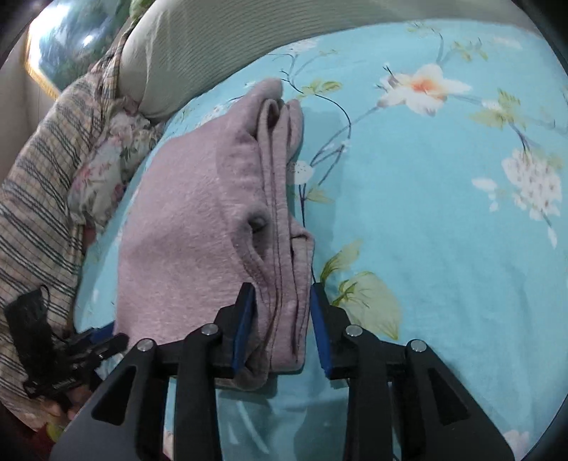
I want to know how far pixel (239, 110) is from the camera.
6.2 inches
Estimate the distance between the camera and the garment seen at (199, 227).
5.6 inches
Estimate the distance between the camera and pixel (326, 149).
7.1 inches
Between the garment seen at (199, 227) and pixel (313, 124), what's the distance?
6.3 inches
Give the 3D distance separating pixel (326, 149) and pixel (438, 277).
5.6 inches
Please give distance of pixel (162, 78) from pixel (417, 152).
25.5 inches
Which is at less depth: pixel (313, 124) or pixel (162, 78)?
pixel (313, 124)
